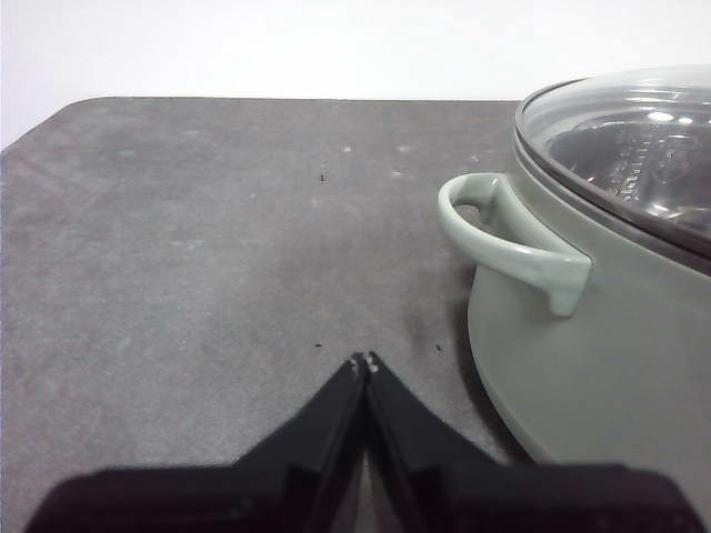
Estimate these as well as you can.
**Question:** How far from the camera would you say the point at column 74, row 453 is?
**Answer:** about 24.1 centimeters

**Question:** How far from the camera would you say the point at column 137, row 438 is?
**Answer:** about 24.9 centimeters

**Question:** How far from the camera would you say the point at column 133, row 249 is?
**Answer:** about 39.0 centimeters

**Question:** How far from the camera would you say the point at column 411, row 74 is?
**Answer:** about 73.8 centimeters

**Question:** How far from the camera would you say the point at column 394, row 195 is?
**Answer:** about 48.0 centimeters

**Question:** How far from the camera would you say the point at column 604, row 68 is?
**Answer:** about 74.9 centimeters

**Question:** Roughly how far is the point at column 394, row 195 from the point at column 411, row 74 in the actual scene?
**Answer:** about 33.7 centimeters

**Question:** What's the camera's distance to the point at column 603, row 353?
**Answer:** about 17.8 centimeters

